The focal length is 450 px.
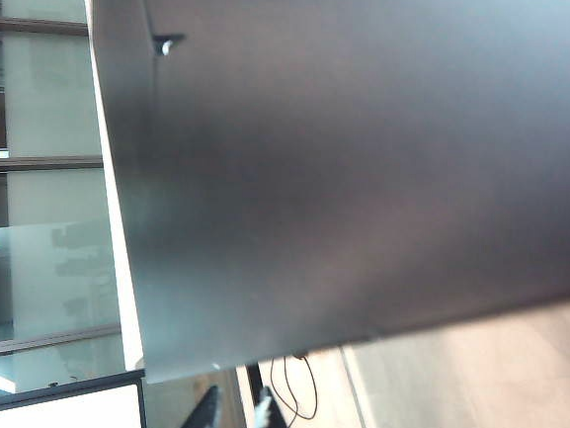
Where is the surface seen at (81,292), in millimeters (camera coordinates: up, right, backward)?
(-412, -1074, -2370)

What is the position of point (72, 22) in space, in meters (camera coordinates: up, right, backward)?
(1.141, -1.264, -2.666)

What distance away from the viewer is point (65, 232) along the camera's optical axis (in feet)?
7.914

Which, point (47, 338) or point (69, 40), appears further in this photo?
point (69, 40)

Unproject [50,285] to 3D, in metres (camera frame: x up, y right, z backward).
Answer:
(-0.369, -1.213, -2.326)

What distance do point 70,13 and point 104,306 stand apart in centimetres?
175.2

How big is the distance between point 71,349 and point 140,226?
7.920 feet

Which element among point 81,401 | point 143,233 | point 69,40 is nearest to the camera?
point 143,233

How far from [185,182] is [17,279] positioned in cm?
253.5

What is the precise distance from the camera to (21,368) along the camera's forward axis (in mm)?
2201

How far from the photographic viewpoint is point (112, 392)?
1153 mm

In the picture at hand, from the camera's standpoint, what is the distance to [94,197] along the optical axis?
2.513 meters

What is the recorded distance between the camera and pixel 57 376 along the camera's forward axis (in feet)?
7.394

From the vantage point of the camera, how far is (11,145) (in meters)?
2.409

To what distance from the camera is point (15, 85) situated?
2.487m

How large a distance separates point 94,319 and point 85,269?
271mm

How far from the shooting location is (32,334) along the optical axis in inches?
88.41

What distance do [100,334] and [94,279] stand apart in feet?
0.958

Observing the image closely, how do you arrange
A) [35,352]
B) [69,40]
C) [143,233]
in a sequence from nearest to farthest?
[143,233] < [35,352] < [69,40]

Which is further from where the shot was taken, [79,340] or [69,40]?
[69,40]

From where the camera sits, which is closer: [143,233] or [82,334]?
[143,233]

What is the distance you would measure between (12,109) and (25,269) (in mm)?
886

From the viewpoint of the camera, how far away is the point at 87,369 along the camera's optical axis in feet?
7.589
